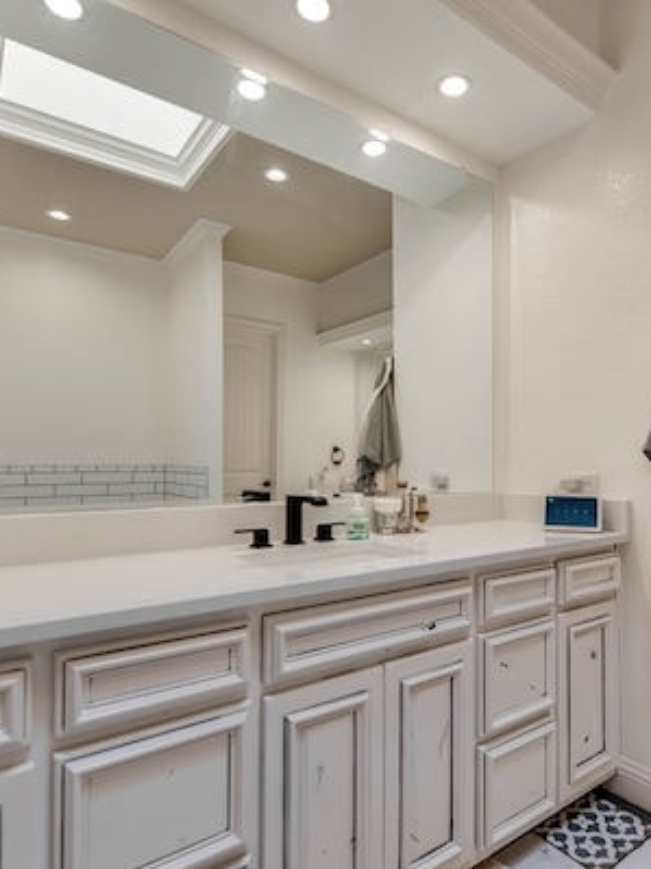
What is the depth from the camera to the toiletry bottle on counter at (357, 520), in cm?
171.2
